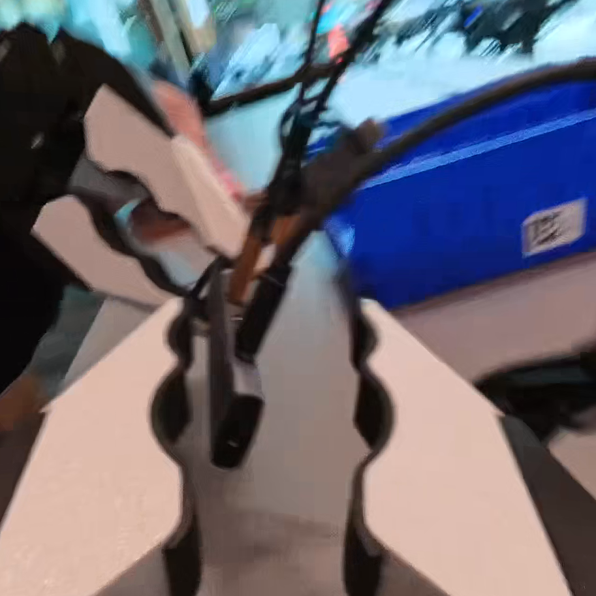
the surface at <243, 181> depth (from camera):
85.7cm
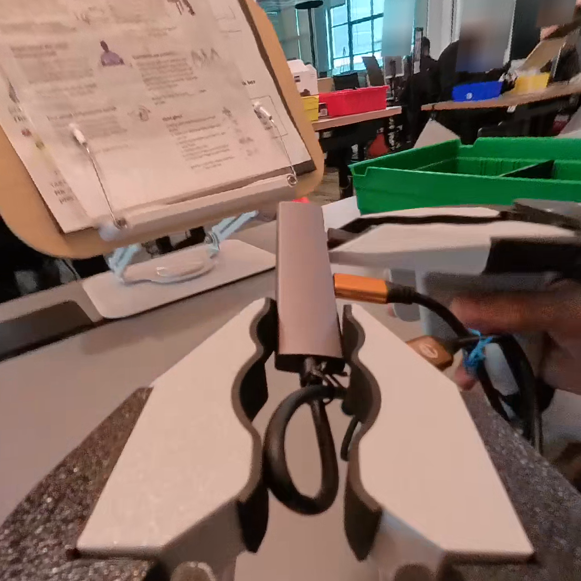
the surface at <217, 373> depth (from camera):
9.9cm
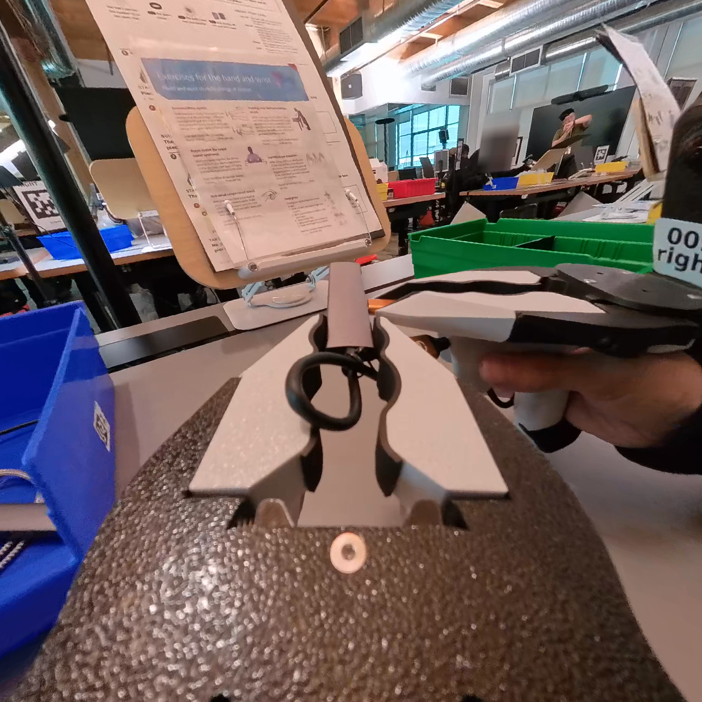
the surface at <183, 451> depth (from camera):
7.1cm
